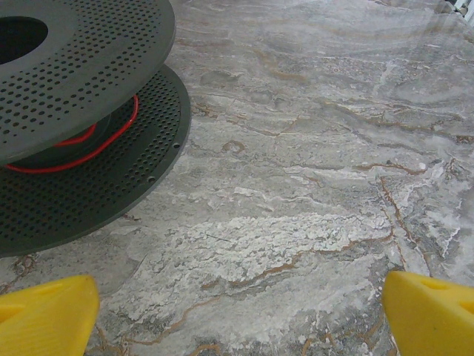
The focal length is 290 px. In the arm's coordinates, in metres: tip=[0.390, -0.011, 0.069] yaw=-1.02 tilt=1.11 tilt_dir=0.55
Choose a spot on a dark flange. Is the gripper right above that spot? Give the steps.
Dark flange: pixel (48, 211)
Where the gripper would land: (241, 323)
Gap right in the picture ≈ -0.110 m
Gap up in the picture ≈ 0.058 m
Picture right, in the arm's axes = (cos(yaw), sin(yaw)) = (cos(-1.02), sin(-1.02)) = (0.523, -0.852)
Picture up, in the arm's axes = (-sin(yaw), cos(yaw)) = (0.852, 0.523)
Move = gap right × picture right + gap up × picture up = -0.110 × (0.523, -0.852) + 0.058 × (0.852, 0.523) = (-0.008, 0.124) m
Target = tip + move = (0.390, -0.011) + (-0.008, 0.124) = (0.382, 0.113) m
Distance to move = √((-0.008)² + 0.124²) = 0.124 m
Lined up (within 0.02 m)? 0.124 ≥ 0.02, so no
